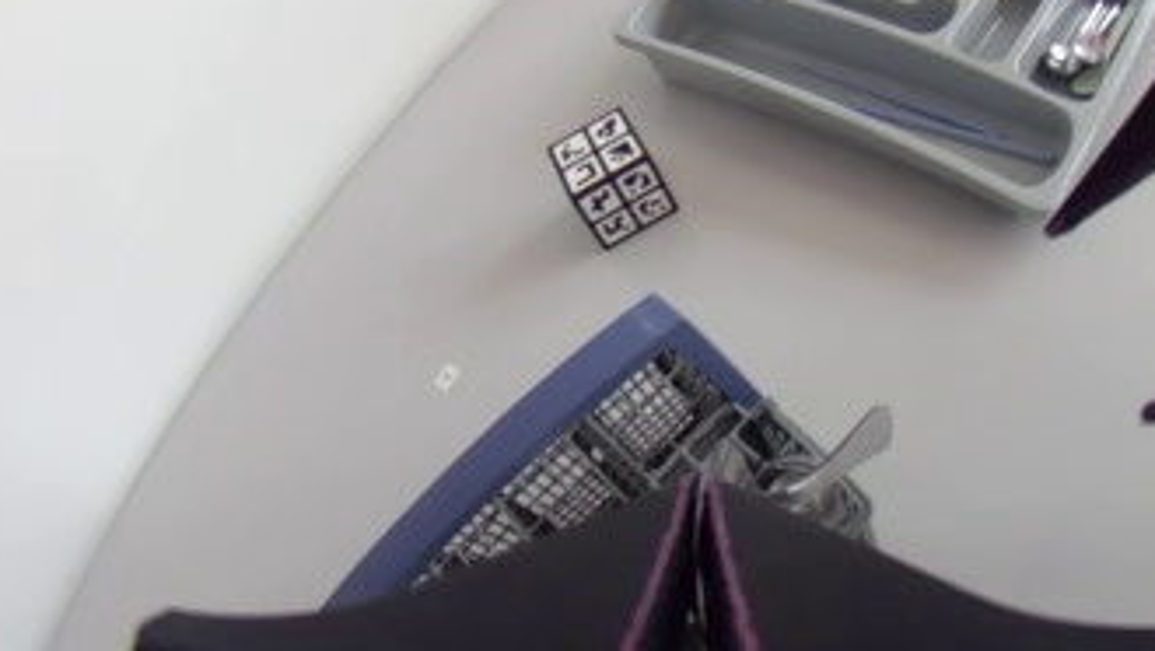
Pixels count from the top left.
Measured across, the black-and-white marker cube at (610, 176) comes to 0.057 m.
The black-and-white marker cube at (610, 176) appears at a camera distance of 0.511 m.
